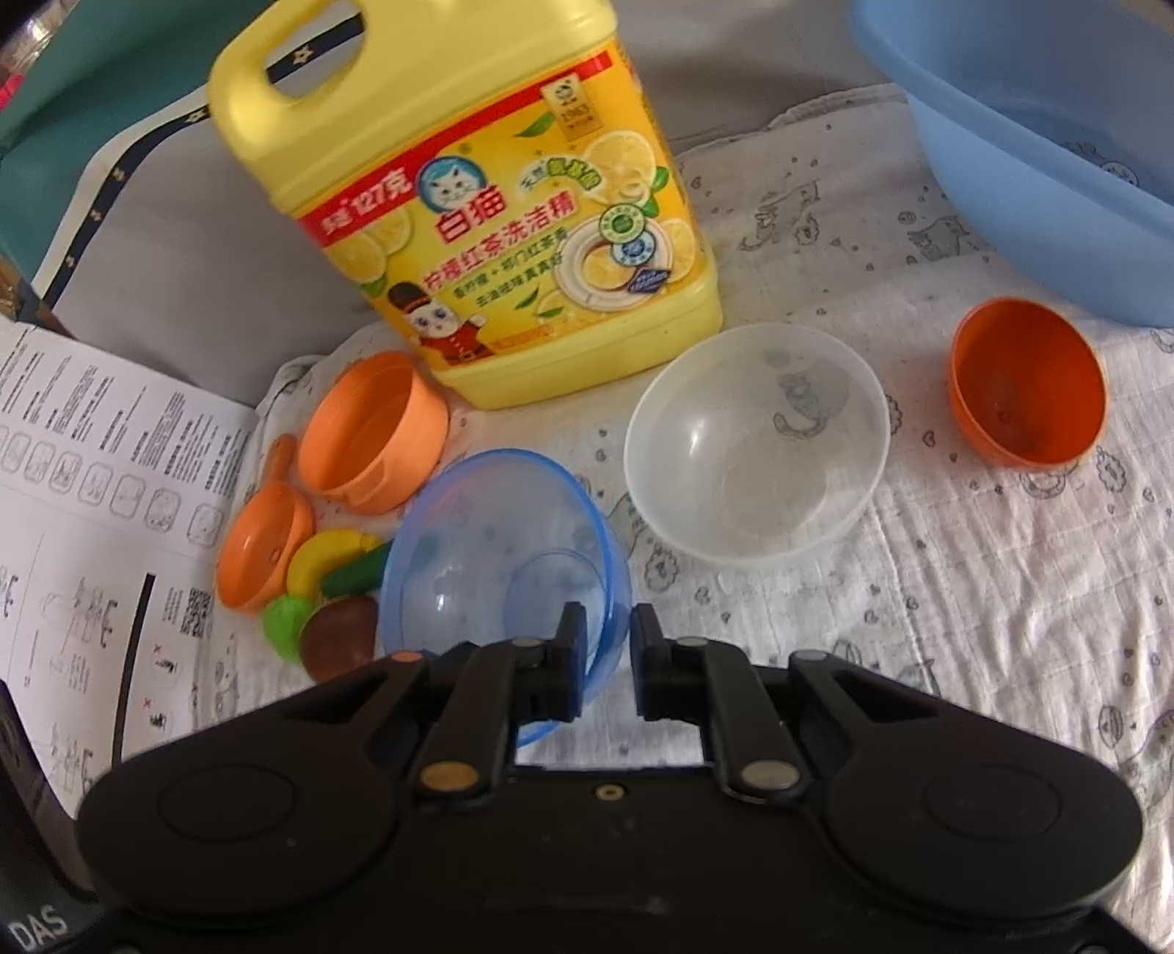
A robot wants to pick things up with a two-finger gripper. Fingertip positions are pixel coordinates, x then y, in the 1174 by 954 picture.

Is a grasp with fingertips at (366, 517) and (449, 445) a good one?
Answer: No

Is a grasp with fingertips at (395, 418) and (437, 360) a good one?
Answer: No

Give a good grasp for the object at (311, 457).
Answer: [[319, 536], [365, 453]]

